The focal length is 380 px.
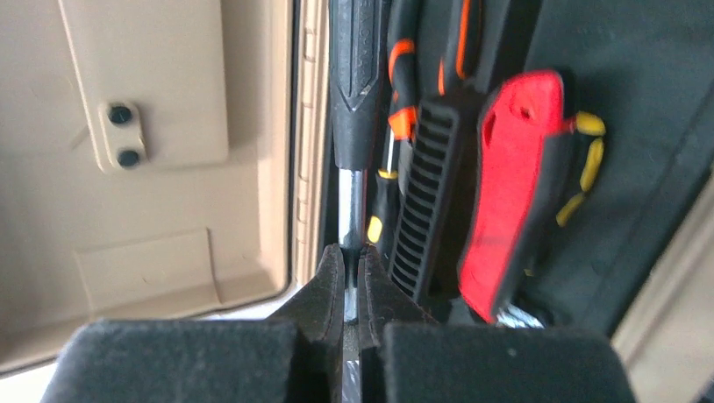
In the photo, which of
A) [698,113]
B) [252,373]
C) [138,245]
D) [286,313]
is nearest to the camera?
[252,373]

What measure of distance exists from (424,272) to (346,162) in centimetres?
11.5

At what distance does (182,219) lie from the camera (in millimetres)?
305

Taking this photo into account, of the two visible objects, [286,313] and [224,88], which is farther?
[224,88]

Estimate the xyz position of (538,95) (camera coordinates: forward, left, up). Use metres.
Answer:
(0.138, -0.066, 0.038)

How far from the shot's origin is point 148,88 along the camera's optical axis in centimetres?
23.7

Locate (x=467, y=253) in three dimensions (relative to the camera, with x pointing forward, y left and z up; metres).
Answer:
(0.205, -0.060, -0.028)

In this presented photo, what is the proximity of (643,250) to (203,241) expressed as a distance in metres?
0.302

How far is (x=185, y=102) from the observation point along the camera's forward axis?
25.3cm

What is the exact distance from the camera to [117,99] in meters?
0.231

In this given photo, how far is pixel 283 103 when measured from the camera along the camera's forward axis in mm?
272

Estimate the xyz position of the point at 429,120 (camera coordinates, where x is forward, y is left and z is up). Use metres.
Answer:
(0.184, -0.035, 0.039)

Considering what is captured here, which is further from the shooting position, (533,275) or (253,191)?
(253,191)

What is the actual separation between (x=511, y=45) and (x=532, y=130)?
0.061m

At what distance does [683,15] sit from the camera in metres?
0.139

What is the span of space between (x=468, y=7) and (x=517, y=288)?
0.505ft

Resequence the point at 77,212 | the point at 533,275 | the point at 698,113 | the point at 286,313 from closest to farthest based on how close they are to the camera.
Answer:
the point at 286,313 → the point at 698,113 → the point at 533,275 → the point at 77,212

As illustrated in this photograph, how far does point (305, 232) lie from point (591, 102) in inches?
8.75

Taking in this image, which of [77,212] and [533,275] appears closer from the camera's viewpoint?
[533,275]

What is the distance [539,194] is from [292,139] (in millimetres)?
187

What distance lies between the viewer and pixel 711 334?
11.4 cm

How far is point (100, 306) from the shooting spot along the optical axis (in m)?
0.298

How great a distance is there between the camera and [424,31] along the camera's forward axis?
0.233 m
